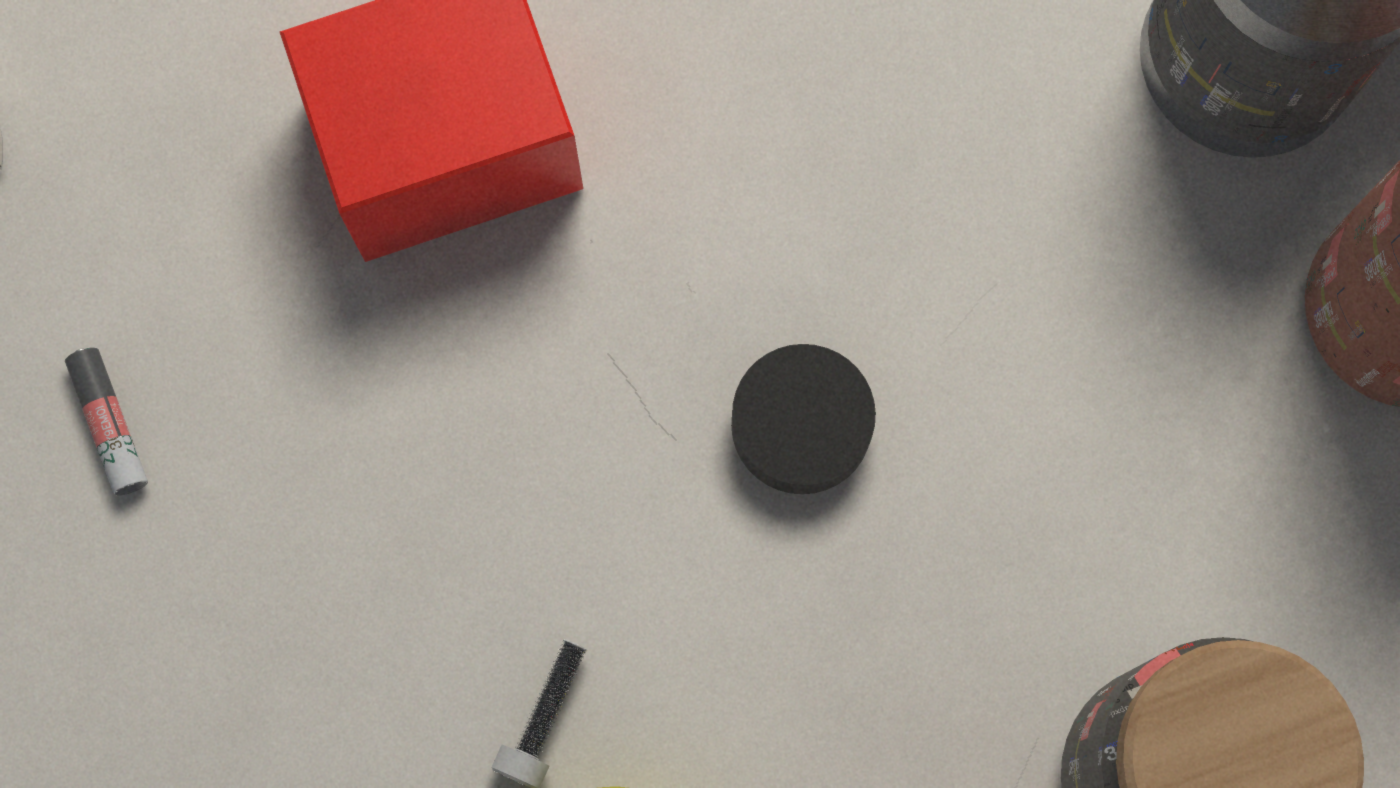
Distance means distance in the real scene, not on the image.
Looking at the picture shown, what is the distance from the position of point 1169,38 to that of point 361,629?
293mm

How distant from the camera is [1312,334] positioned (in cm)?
72.7

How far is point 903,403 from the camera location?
73.1 centimetres

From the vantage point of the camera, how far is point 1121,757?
24.25 inches

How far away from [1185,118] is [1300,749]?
213mm

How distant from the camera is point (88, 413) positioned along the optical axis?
72.1cm

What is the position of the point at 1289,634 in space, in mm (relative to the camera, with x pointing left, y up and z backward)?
(-173, -71, -716)

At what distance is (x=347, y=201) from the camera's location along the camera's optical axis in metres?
0.686

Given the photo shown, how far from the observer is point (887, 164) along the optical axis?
0.746m

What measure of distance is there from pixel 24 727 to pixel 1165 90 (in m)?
0.387

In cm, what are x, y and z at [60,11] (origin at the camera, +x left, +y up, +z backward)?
(19.8, 11.8, -75.6)

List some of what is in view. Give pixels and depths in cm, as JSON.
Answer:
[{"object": "cap", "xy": [802, 418], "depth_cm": 71.2}, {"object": "bolt", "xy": [524, 755], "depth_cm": 69.5}]

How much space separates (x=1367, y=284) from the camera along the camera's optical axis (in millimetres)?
667

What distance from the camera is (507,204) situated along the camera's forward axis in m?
0.731

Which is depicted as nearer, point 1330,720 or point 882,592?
point 1330,720

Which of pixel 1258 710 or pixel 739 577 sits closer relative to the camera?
pixel 1258 710

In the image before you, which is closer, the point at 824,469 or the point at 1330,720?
the point at 1330,720
